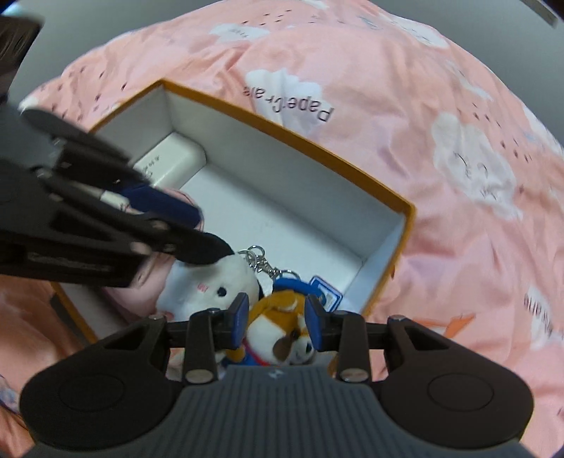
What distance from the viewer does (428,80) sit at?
12.93 inches

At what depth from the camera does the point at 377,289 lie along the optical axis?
163 millimetres

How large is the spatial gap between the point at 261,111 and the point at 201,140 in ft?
0.383

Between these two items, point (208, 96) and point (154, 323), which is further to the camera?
point (208, 96)

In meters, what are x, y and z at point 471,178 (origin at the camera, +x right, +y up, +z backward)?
(0.316, 0.095, -0.338)

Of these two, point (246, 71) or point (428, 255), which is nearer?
point (428, 255)

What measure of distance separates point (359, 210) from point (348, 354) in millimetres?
180

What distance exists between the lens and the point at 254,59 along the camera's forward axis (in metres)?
0.357

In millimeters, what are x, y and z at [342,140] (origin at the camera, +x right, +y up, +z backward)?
(80, 119, -305)

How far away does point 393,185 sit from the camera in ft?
0.916

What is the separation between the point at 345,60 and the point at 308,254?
29.4 cm

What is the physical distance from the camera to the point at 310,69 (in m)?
0.328

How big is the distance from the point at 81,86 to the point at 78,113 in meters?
0.083

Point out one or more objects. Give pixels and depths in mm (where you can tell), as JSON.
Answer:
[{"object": "orange-and-white plush dog", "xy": [282, 332], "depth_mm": 190}, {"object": "metal key ring", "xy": [257, 255]}]

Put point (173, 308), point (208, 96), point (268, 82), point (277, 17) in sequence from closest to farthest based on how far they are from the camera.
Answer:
point (173, 308)
point (208, 96)
point (268, 82)
point (277, 17)

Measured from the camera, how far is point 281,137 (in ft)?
0.720

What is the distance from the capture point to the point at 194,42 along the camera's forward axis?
40.3 cm

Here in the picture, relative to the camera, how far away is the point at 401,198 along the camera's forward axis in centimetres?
18.9
